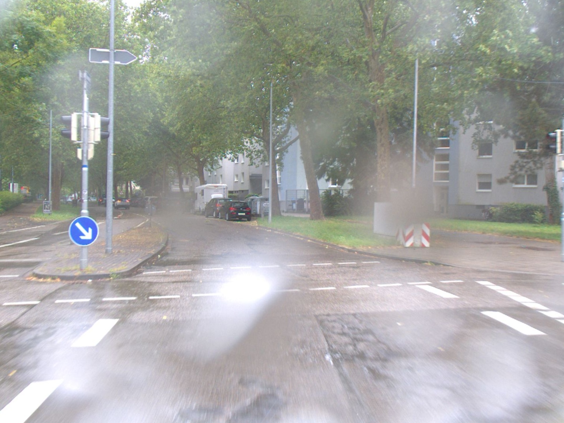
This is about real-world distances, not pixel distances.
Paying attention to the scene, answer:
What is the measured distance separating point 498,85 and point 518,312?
17483 millimetres

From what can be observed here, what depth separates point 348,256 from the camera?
17218 millimetres

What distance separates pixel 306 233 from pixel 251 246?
16.7 ft

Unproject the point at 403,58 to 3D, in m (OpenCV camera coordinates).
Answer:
(4.09, -4.94, 21.44)

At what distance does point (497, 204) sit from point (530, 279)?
43160 millimetres

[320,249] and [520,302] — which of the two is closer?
[520,302]

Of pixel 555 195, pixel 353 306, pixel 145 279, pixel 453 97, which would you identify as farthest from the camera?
pixel 555 195

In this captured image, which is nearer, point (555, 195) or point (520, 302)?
point (520, 302)

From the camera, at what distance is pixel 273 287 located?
37.4ft

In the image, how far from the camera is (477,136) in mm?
49292

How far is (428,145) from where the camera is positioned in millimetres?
50558

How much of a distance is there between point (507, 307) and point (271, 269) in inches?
246

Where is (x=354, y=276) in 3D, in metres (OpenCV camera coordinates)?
(1.51, 1.28, 13.34)

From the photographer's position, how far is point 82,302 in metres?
9.67

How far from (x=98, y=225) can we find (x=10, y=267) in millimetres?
1904

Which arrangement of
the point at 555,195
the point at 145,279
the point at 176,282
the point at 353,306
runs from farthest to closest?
the point at 555,195 → the point at 145,279 → the point at 176,282 → the point at 353,306

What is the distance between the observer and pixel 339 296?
10338 mm

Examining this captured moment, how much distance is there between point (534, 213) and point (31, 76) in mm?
38002

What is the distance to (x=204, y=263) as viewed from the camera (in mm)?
13981

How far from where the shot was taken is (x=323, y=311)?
8.83 m

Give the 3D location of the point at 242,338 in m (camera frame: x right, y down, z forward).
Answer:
(-0.44, 1.35, 7.16)

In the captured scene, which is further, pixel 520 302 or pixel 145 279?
pixel 145 279

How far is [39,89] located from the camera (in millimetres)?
27730
